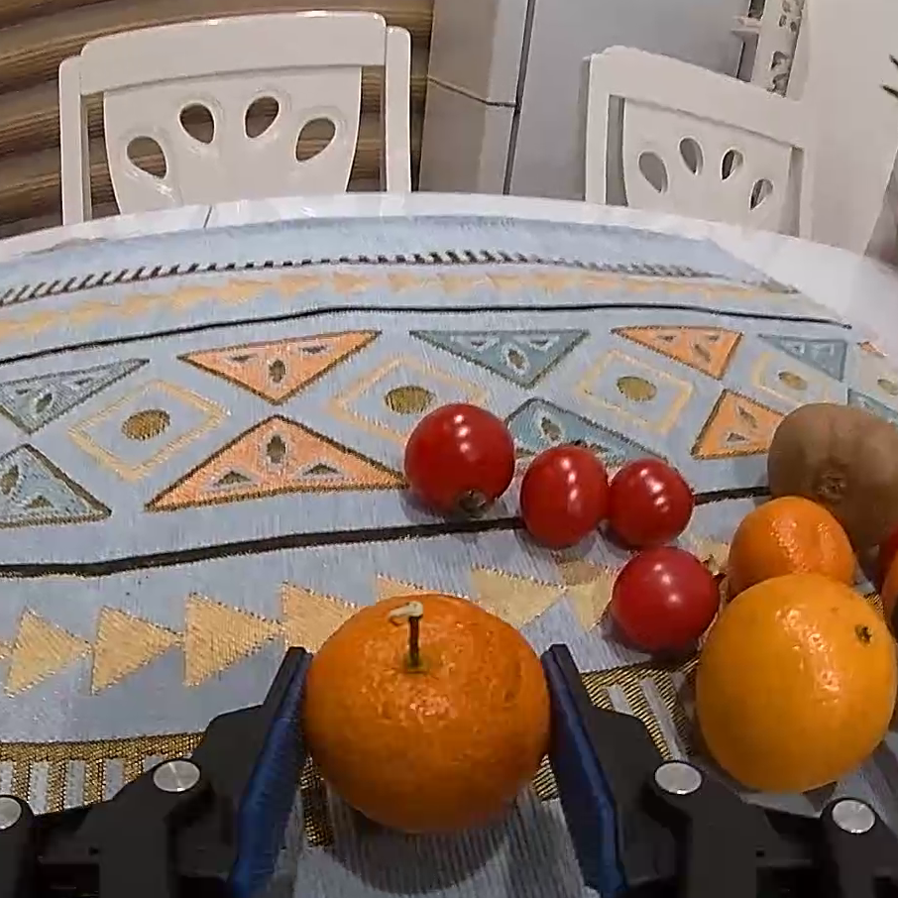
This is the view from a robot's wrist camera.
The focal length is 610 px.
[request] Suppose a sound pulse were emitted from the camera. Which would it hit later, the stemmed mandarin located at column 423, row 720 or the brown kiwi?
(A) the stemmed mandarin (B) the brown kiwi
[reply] (B)
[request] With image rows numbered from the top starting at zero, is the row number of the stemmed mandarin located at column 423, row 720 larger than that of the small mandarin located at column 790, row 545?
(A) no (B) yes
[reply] (B)
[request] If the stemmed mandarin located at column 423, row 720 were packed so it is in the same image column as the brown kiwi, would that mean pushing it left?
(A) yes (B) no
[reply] (B)
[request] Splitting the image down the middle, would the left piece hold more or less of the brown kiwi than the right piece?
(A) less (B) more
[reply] (A)
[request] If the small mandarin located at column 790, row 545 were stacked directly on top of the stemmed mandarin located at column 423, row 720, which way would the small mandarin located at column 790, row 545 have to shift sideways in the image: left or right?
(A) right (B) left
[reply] (B)
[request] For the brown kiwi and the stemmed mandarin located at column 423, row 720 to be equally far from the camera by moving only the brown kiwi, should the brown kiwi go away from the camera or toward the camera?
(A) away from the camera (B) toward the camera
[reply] (B)
